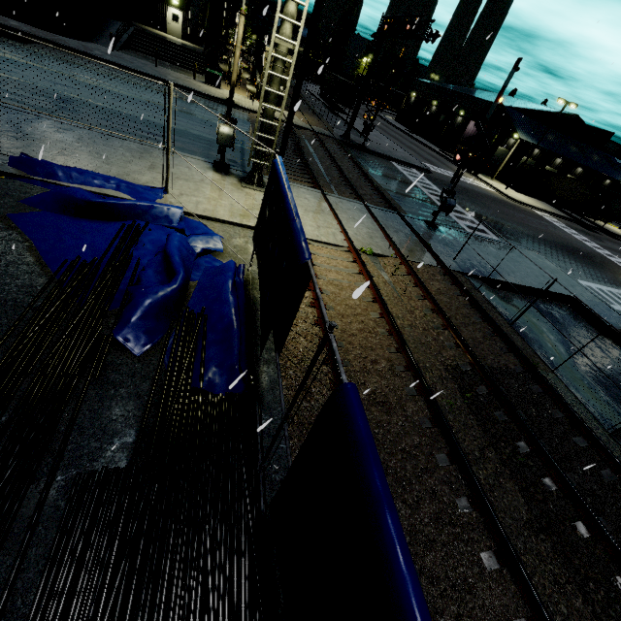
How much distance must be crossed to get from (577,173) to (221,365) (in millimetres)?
67352

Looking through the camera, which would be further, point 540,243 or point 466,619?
point 540,243

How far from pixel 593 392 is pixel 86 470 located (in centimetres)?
1384

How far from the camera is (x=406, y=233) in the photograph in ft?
48.6

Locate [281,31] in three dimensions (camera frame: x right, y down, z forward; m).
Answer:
(-0.92, -8.94, 9.95)

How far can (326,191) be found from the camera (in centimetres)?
1627

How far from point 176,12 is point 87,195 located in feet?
134

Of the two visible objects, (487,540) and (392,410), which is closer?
(487,540)

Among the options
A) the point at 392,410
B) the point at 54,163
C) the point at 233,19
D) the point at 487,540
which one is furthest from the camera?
the point at 233,19

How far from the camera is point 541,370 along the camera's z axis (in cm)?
908

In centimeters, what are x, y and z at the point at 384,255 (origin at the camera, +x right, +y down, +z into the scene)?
(291, -215, 1216)

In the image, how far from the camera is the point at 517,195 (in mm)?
39000

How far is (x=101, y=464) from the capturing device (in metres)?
4.21

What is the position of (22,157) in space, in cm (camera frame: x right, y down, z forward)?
(-796, -423, 859)

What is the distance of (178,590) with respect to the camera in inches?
134

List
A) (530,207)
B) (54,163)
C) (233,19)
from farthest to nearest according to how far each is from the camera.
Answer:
1. (233,19)
2. (530,207)
3. (54,163)

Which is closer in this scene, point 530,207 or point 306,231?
point 306,231

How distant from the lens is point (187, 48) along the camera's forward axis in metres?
31.3

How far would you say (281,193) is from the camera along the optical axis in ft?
17.3

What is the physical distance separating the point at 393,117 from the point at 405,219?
237 ft

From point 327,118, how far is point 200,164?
30.0 m

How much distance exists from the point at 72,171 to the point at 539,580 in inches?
543

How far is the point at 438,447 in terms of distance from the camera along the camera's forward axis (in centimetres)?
600
